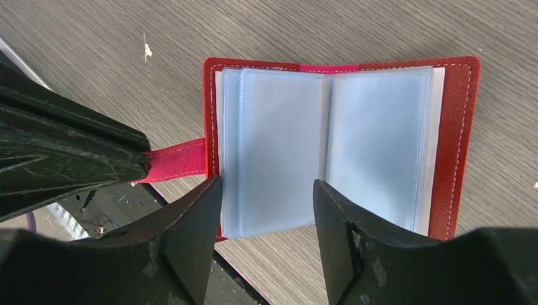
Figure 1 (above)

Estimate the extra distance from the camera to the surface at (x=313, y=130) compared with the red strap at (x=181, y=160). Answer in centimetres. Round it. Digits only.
3
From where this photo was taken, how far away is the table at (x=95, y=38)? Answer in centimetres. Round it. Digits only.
25
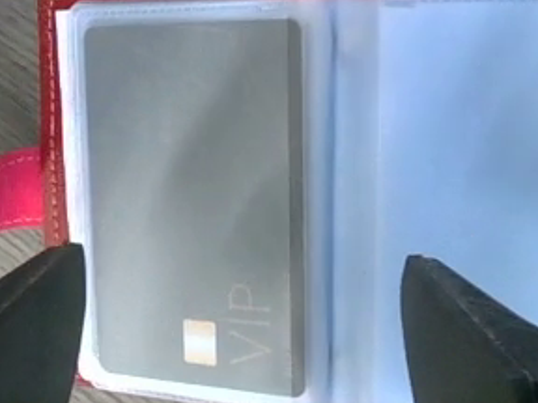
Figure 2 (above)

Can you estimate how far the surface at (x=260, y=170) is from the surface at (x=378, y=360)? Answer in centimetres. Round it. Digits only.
5
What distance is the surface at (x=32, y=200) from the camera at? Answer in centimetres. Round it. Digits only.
21
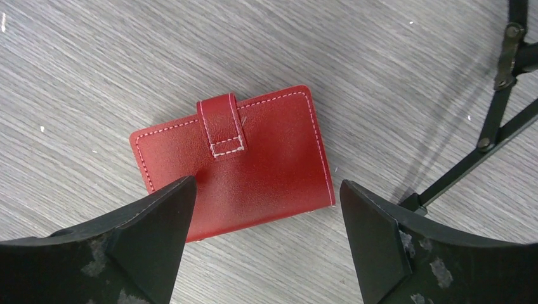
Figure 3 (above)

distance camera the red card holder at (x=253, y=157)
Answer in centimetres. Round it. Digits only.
16
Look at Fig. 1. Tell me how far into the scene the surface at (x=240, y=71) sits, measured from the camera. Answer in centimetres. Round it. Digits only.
14
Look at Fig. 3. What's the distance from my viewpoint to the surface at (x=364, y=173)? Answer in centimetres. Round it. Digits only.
18
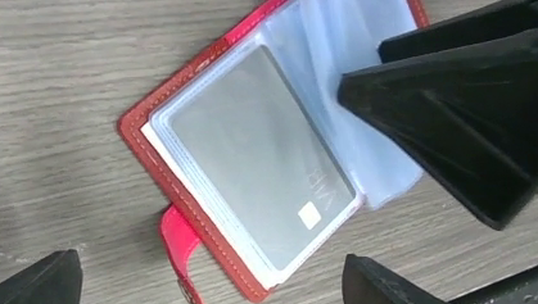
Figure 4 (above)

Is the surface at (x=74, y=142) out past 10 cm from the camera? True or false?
True.
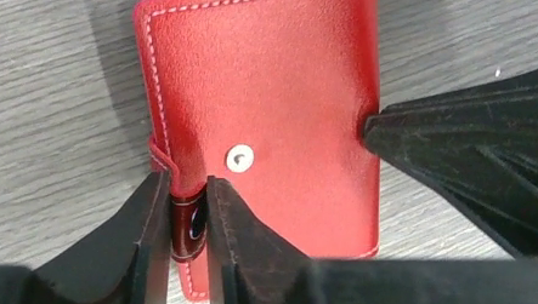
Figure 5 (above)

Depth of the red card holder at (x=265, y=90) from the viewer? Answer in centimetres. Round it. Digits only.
16
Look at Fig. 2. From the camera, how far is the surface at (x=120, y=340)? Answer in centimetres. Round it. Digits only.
20
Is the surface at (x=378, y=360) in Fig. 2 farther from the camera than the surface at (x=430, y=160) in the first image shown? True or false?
True.
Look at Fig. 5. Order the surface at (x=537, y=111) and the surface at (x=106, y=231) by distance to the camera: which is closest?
surface at (x=106, y=231)
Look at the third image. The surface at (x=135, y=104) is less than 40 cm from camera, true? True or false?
True.
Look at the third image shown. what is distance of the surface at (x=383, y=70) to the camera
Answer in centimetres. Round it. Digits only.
17
